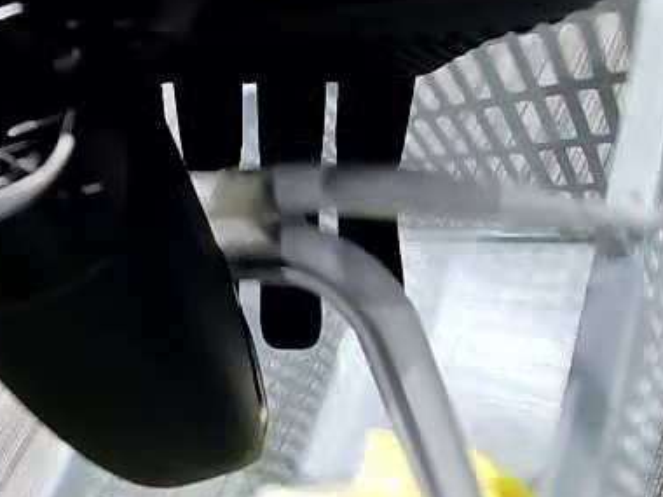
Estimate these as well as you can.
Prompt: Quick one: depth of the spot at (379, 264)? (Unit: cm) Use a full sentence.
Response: Seen from the camera, the spot at (379, 264) lies at a depth of 10.8 cm.

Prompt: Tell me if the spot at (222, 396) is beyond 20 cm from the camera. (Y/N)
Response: N

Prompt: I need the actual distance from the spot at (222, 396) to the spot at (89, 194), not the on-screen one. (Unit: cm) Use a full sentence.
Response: In the real scene, the spot at (222, 396) and the spot at (89, 194) are separated by 4.2 cm, point to point.

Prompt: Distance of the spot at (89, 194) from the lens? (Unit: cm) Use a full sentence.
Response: Along the camera's viewing axis, the spot at (89, 194) is 5.4 cm out.

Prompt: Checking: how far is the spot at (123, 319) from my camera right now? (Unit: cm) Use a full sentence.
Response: Looking through the camera, the spot at (123, 319) is about 6.3 cm away.

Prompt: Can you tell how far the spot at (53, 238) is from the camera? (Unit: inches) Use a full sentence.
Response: The range from the camera to the spot at (53, 238) is 2.1 in.

